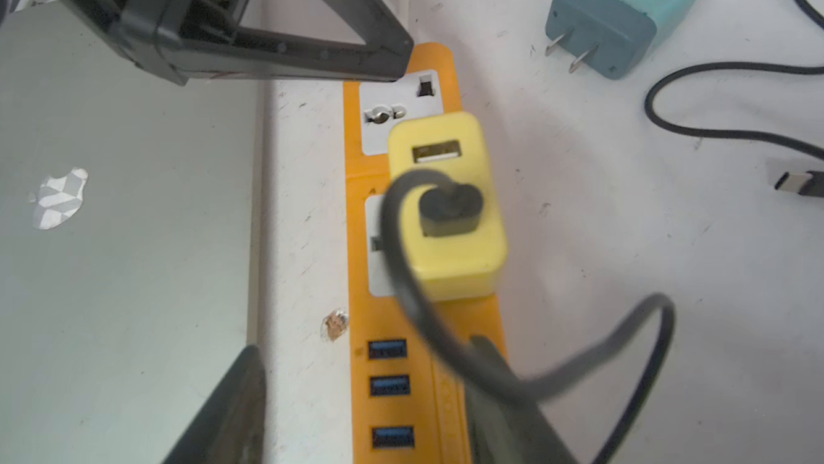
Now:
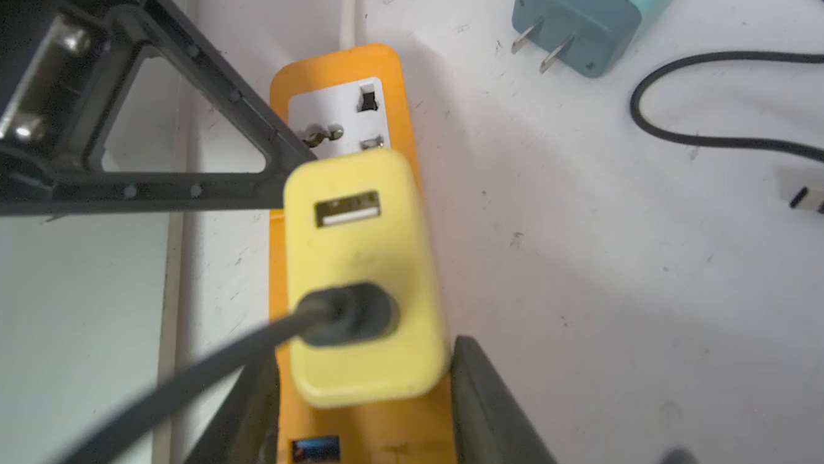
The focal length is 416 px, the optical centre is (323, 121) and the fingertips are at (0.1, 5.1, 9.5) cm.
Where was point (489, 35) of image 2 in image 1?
[525, 40]
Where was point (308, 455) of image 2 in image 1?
[381, 353]
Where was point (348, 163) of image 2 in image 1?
[435, 120]
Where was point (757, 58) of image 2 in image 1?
[756, 68]
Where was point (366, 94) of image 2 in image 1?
[424, 83]
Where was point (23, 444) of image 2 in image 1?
[138, 348]
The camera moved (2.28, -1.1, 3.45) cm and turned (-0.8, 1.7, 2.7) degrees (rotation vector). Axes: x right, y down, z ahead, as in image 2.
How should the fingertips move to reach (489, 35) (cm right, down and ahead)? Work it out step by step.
In image 1: (525, 40)
Lens distortion: small
Without the rotation = (525, 40) rotated by (0.8, -1.7, -2.7) degrees = (506, 26)
Parallax in x = 506 - 489 = 17 px
Pixels from centre = 506 - 323 = 183 px
Depth = (focal length * move right - pixels from centre * move ahead) / parallax = (416 * 2.28 - 183 * 3.45) / 17 = (948.48 - 631.35) / 17 = 317.13 / 17 = 18.7 cm
Right of the camera ≈ 7.4 cm
Down from the camera ≈ -3.6 cm
From the fingertips = (right, down, depth) - fingertips = (7.4, -3.6, 18.7) - (0.1, 5.1, 9.5) = (7.3, -8.7, 9.2) cm
Would the fingertips close on that exact spot? no
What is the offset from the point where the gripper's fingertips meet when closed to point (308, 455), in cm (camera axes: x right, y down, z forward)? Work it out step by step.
In image 1: (381, 353)
Lens distortion: small
Without the rotation = (381, 353) rotated by (0.8, -1.7, -2.7) degrees = (379, 342)
Parallax in y = 342 - 455 = -113 px
Pixels from centre = 342 - 121 = 221 px
Depth = (focal length * move down - pixels from centre * move ahead) / parallax = (416 * (-1.1) - 221 * 3.45) / (-113) = (-457.6 - 762.45) / (-113) = -1220.05 / (-113) = 10.8 cm
Right of the camera ≈ -0.4 cm
Down from the camera ≈ 8.1 cm
From the fingertips = (right, down, depth) - fingertips = (-0.4, 8.1, 10.8) - (0.1, 5.1, 9.5) = (-0.5, 3.0, 1.3) cm
Would the fingertips close on that exact spot? no
